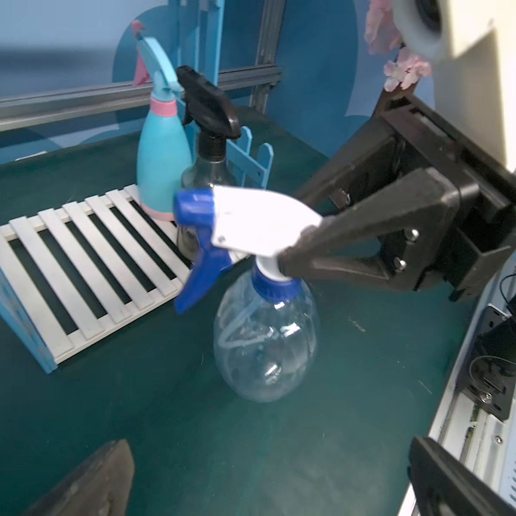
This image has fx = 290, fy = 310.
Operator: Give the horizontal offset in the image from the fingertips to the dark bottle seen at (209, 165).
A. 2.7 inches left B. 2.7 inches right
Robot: A
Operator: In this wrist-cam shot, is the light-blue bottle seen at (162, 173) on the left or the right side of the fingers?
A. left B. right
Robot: A
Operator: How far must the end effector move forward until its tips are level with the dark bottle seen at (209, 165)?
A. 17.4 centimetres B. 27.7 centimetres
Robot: B
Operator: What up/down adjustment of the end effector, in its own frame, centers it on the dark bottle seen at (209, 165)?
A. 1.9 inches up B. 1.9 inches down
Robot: A
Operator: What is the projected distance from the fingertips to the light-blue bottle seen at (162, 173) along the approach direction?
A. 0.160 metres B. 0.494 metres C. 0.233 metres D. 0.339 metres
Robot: D
